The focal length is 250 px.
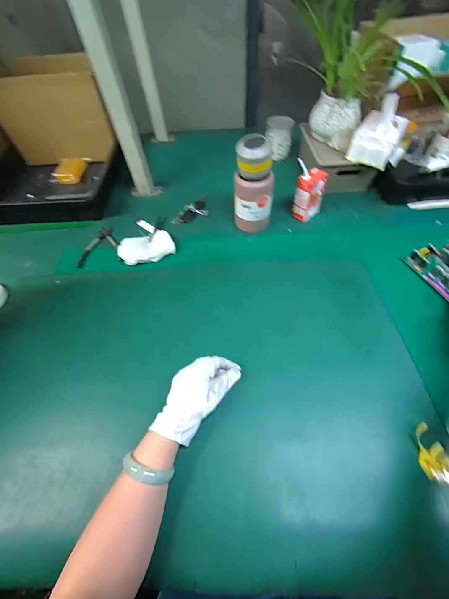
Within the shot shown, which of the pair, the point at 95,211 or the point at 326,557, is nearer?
the point at 326,557

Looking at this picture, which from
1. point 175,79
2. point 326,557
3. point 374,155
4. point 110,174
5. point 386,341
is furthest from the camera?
point 175,79

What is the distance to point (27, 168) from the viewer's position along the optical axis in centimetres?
91.2

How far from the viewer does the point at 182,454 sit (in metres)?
0.373

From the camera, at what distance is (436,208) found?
2.161ft

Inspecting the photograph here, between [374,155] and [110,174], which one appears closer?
[374,155]

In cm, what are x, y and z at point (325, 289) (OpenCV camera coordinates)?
(22.2, -2.2, 55.2)

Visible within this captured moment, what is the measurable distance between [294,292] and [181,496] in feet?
1.367

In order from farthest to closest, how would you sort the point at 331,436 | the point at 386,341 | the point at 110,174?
the point at 110,174 > the point at 386,341 > the point at 331,436

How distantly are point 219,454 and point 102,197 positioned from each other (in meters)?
0.714

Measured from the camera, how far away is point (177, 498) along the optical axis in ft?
1.134

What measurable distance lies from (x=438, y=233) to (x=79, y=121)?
51.24 inches

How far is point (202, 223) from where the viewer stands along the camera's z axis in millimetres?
683

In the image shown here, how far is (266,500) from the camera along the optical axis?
0.350m

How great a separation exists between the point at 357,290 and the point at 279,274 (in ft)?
0.550

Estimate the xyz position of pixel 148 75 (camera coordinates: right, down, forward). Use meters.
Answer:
(-0.238, -0.701, 0.791)

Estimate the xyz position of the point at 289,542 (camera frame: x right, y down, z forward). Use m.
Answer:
(0.083, 0.310, 0.322)

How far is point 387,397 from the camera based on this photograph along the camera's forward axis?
40.6cm

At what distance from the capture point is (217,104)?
962 millimetres

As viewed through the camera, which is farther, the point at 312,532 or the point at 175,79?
the point at 175,79

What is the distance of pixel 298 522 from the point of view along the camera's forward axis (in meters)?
0.332

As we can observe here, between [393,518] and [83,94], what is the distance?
4.919 ft

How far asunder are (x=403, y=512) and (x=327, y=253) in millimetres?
476
